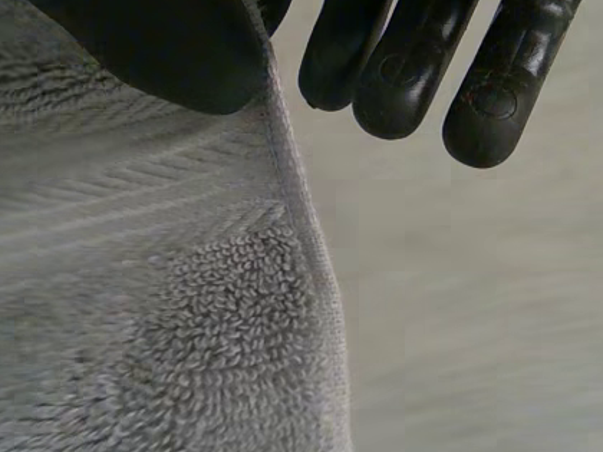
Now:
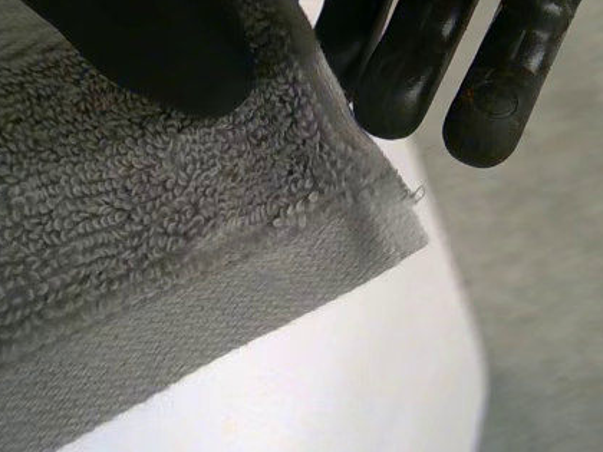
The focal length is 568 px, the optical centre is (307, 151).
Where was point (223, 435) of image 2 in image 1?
out of view
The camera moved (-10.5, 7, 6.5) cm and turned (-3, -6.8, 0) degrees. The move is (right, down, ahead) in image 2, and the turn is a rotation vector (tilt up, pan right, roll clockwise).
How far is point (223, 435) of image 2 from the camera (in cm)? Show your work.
In image 1: out of view, so can't triangulate
Estimated depth ≈ 22.5 cm
